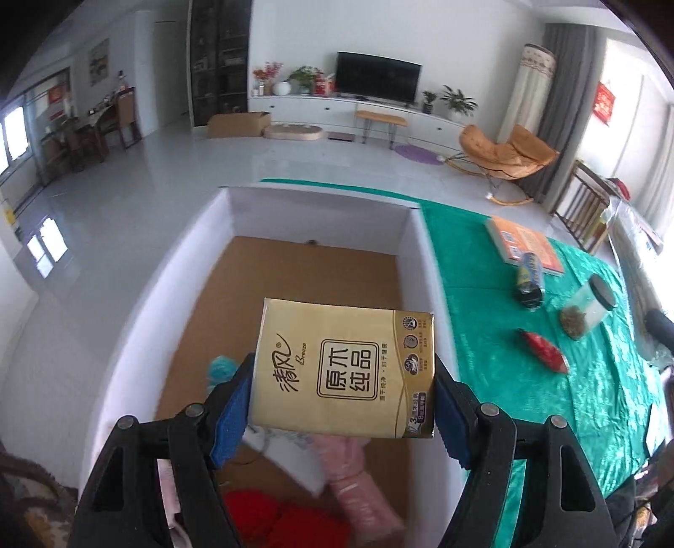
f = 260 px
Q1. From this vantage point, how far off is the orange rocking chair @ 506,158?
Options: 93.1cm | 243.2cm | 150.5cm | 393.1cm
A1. 150.5cm

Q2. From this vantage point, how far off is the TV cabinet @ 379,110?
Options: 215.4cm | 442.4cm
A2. 215.4cm

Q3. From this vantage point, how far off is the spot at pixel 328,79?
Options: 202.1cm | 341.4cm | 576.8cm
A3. 202.1cm

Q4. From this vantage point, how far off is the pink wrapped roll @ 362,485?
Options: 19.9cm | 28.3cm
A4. 19.9cm

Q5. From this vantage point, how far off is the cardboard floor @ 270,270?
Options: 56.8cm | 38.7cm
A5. 38.7cm

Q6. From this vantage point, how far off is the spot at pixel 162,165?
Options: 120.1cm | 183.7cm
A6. 183.7cm

